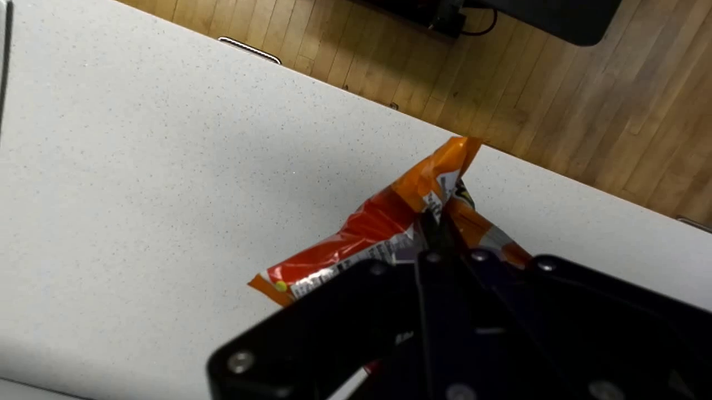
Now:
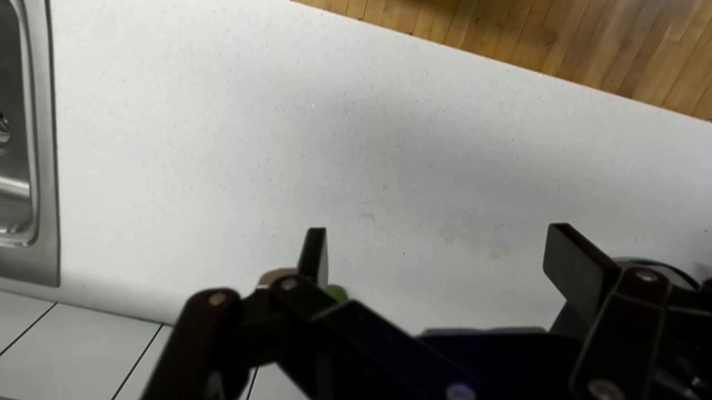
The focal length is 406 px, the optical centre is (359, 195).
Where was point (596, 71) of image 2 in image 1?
[564, 153]
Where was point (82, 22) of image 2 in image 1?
[46, 60]
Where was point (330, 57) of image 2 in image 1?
[317, 125]
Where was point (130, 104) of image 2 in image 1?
[89, 152]
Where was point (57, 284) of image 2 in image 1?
out of view
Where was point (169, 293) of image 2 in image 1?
[103, 365]
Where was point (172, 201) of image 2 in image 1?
[121, 262]
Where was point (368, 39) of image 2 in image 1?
[359, 111]
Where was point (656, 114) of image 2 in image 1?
[638, 213]
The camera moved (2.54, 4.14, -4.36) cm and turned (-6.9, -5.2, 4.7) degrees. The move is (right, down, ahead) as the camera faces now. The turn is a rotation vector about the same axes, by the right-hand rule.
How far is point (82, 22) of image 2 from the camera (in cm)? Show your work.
Same point in image 1: (46, 60)
Lens distortion: small
With the camera's turn undone = (46, 60) rotated by (6.9, 5.2, -4.7) degrees = (78, 39)
Shift in y = 39 − 22 = 17 px
Pixels from centre = 39 − 195 = -156 px
Depth = (focal length × move down − pixels from centre × move ahead) ÷ shift = (406 × 4.14 − (-156) × (-4.36)) ÷ 17 = (1680.84 − 680.16) ÷ 17 = 1000.68 ÷ 17 = 58.9 cm
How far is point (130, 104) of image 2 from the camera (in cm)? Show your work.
Same point in image 1: (89, 152)
Lens distortion: small
With the camera's turn undone = (89, 152) rotated by (6.9, 5.2, -4.7) degrees = (131, 126)
Shift in y = 126 − 104 = 22 px
Pixels from centre = 126 − 195 = -69 px
Depth = (focal length × move down − pixels from centre × move ahead) ÷ shift = (406 × 4.14 − (-69) × (-4.36)) ÷ 22 = (1680.84 − 300.84) ÷ 22 = 1380 ÷ 22 = 62.7 cm
